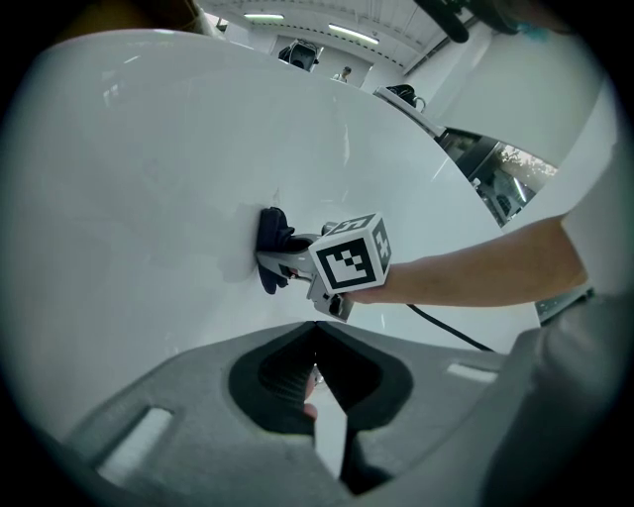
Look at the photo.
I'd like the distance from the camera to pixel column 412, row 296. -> 0.169 m.
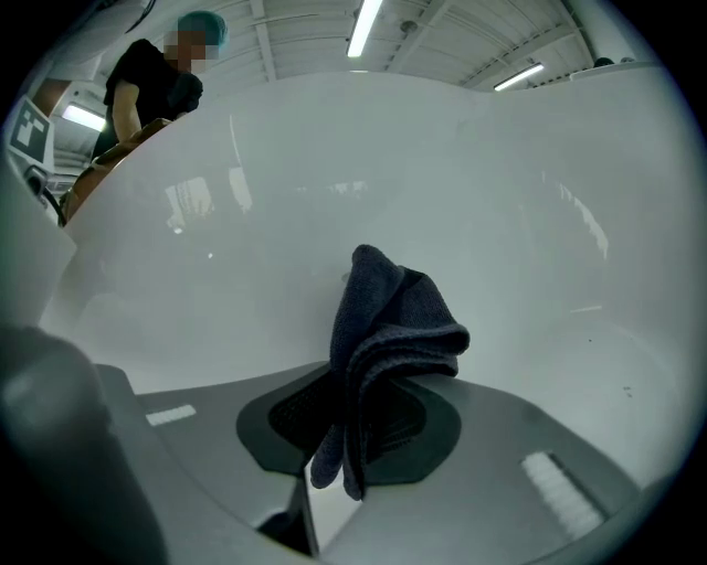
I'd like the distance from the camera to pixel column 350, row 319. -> 0.086 m.
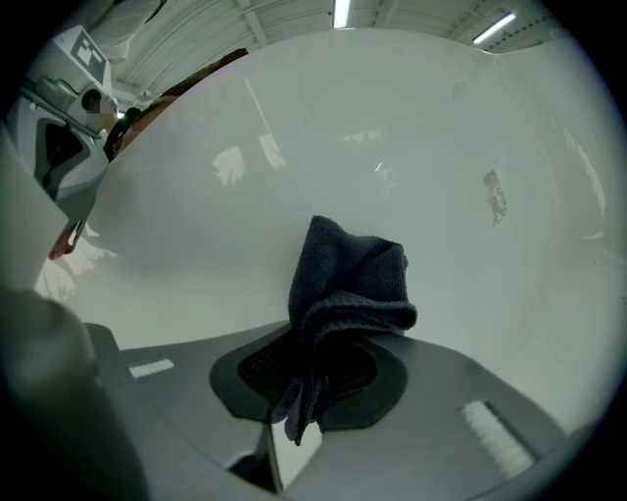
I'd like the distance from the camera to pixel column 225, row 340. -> 0.062 m.
